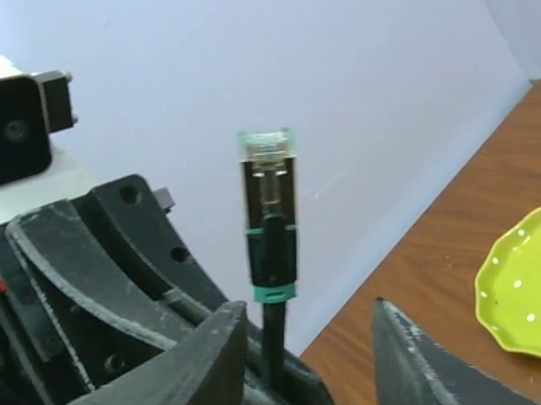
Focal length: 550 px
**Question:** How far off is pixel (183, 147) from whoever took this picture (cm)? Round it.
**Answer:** 64 centimetres

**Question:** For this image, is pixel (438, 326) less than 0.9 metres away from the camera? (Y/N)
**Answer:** Y

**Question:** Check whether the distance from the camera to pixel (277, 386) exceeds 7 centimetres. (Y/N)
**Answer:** Y

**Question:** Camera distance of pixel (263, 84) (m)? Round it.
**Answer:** 0.67 metres

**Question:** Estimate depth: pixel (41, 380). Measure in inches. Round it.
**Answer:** 8 inches

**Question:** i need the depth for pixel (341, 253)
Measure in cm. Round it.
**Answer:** 74 centimetres

